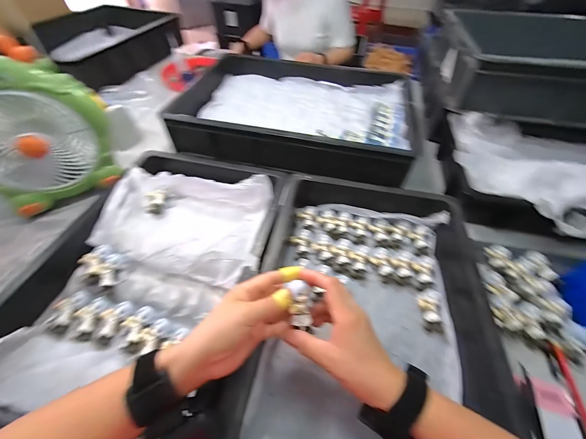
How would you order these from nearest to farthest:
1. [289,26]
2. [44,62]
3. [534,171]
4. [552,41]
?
1. [44,62]
2. [534,171]
3. [552,41]
4. [289,26]

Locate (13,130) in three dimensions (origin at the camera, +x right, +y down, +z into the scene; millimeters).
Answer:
(-589, -187, 520)

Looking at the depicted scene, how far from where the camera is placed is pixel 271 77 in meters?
0.82

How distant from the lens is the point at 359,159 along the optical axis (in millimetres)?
550

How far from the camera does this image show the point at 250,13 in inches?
87.47

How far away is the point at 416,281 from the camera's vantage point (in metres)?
0.44

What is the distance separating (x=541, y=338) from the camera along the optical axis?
37.4cm

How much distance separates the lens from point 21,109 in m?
0.50

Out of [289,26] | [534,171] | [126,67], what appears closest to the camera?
[534,171]

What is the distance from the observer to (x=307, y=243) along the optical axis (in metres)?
0.47

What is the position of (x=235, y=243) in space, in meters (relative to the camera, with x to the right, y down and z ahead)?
(-0.091, 0.038, 0.391)

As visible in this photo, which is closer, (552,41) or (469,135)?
(469,135)

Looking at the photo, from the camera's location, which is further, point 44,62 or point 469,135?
point 469,135

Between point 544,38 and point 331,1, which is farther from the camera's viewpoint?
point 331,1

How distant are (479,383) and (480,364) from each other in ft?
0.07

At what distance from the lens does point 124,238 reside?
0.44 m

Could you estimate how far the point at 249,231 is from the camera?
1.319 ft

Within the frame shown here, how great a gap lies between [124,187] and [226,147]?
0.766 feet

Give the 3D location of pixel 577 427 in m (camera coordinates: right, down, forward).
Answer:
(0.357, 0.261, 0.309)

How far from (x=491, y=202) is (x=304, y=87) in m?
0.61

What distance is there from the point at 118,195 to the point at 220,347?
1.202 feet

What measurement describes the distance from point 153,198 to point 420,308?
0.51 metres

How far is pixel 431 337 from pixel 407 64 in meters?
2.43
